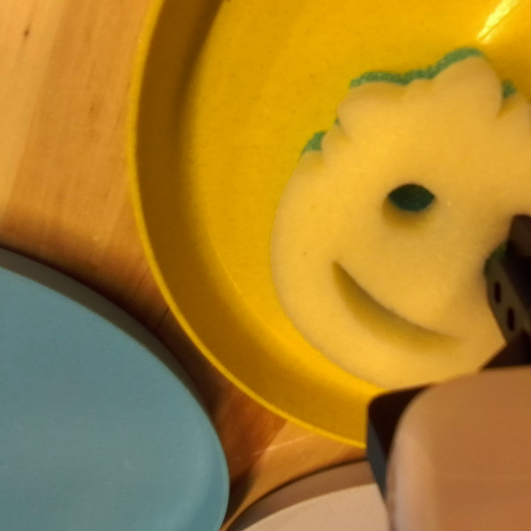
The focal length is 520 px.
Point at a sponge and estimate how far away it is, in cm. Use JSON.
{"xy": [397, 266], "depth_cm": 15.3}
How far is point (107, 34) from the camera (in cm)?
15.9
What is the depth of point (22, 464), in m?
0.254
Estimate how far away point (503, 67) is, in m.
0.168
